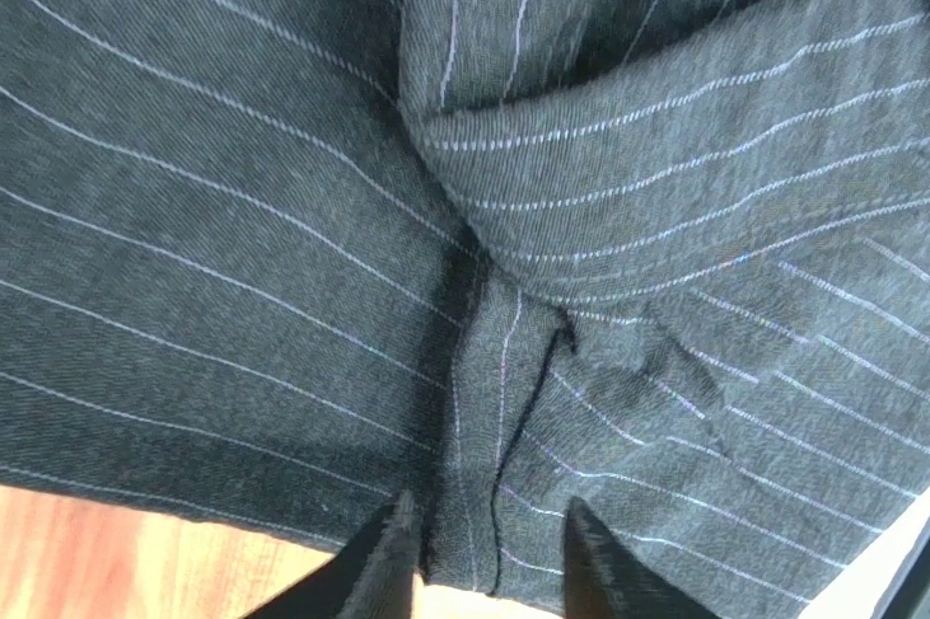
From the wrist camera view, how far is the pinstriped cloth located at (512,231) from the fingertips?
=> Approx. 5 cm.
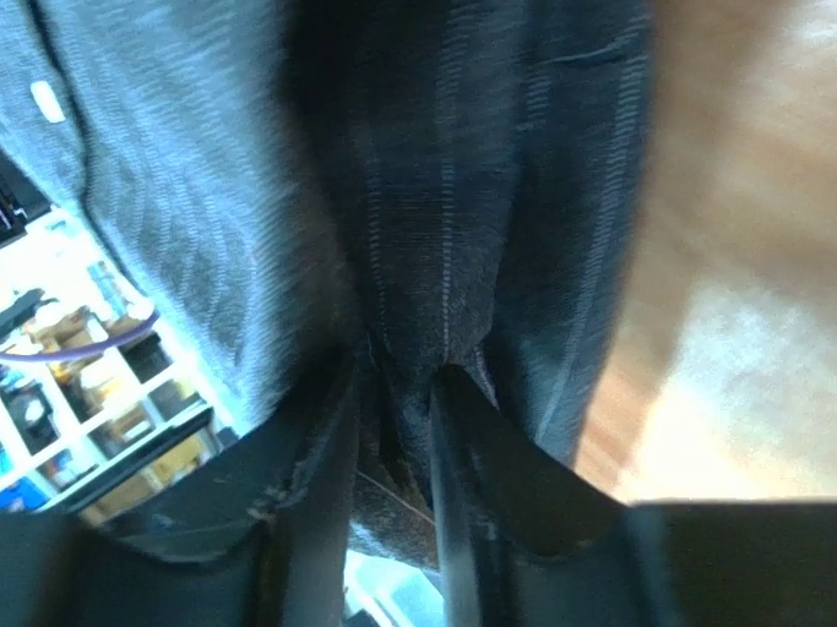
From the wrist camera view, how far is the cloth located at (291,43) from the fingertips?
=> Approx. 6 cm.
